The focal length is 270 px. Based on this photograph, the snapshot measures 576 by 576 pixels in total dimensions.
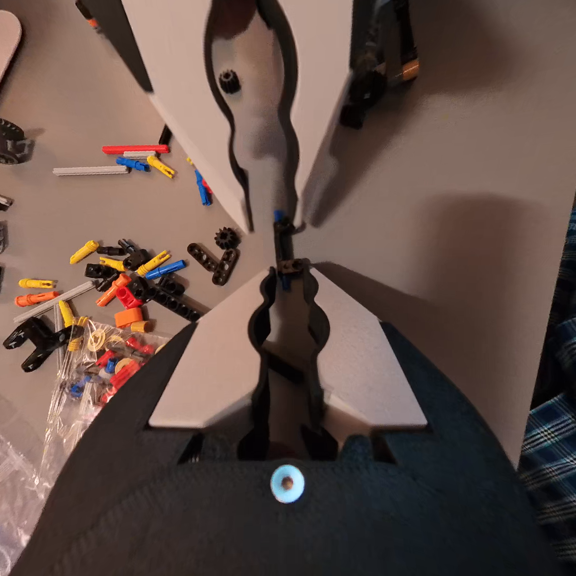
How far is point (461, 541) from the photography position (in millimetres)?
41

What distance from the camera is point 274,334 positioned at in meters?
0.150

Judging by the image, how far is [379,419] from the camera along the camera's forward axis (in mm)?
63

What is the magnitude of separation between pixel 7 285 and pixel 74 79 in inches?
6.39

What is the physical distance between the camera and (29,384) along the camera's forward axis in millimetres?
161

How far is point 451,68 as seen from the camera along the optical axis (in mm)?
171

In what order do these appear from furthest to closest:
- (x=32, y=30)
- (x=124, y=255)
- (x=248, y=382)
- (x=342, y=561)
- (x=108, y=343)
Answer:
(x=32, y=30) → (x=124, y=255) → (x=108, y=343) → (x=248, y=382) → (x=342, y=561)

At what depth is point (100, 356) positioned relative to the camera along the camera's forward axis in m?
0.153

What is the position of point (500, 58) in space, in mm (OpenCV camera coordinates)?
(129, -139, 168)

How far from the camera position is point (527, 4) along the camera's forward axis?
6.83 inches

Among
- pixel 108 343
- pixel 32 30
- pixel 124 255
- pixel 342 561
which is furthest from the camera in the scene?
pixel 32 30

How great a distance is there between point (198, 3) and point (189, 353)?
10.0cm

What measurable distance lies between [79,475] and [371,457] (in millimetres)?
60

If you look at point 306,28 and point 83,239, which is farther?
point 83,239

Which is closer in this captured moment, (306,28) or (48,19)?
(306,28)

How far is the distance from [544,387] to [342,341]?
0.718 ft

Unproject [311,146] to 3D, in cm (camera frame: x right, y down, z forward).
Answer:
(0.9, -5.5, 10.7)

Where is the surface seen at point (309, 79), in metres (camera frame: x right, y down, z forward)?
(0.007, -0.071, 0.094)

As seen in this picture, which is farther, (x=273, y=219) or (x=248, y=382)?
(x=273, y=219)

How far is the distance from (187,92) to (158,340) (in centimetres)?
12.2

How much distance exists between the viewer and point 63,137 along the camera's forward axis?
20.1 cm

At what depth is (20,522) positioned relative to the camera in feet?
0.454

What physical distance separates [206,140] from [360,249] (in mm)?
95
